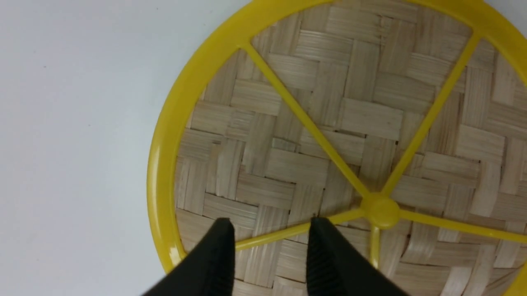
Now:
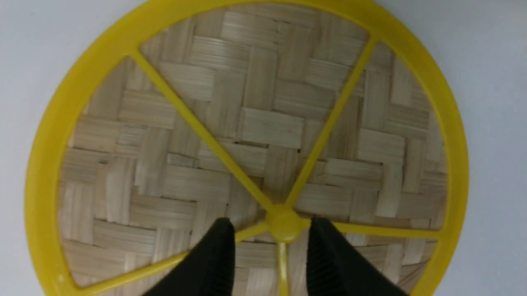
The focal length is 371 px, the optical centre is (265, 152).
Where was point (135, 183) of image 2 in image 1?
[242, 163]
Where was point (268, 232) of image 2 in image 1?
[362, 218]
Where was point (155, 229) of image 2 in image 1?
[258, 206]
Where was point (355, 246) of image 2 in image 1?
[446, 242]
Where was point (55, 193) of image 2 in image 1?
[173, 167]
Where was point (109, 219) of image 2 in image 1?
[218, 194]
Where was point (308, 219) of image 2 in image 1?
[404, 209]
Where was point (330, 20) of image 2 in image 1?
[434, 16]
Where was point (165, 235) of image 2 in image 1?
[266, 212]
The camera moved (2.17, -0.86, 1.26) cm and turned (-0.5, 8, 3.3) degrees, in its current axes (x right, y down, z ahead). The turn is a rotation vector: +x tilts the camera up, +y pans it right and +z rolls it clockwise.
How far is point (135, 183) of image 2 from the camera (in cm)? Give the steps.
In image 1: (242, 163)
Lens distortion: small
Corrected for the turn = (242, 163) rotated by (0.5, -8, -3.3) degrees = (190, 163)
Parallax in x = 190 − 135 = 55 px
Pixels from centre = 190 − 265 = -75 px
Depth = (focal length × move right − pixels from centre × move ahead) / parallax = (371 × 2.17 − (-75) × 1.26) / 55 = (805.07 − (-94.5)) / 55 = 899.57 / 55 = 16.4 cm
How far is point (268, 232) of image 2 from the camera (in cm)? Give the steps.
In image 1: (362, 218)
Lens distortion: small
Corrected for the turn = (362, 218) rotated by (0.5, -8, -3.3) degrees = (312, 209)
Parallax in x = 312 − 268 = 44 px
Pixels from centre = 312 − 265 = 47 px
Depth = (focal length × move right − pixels from centre × move ahead) / parallax = (371 × 2.17 − 47 × 1.26) / 44 = (805.07 − 59.22) / 44 = 745.85 / 44 = 17.0 cm
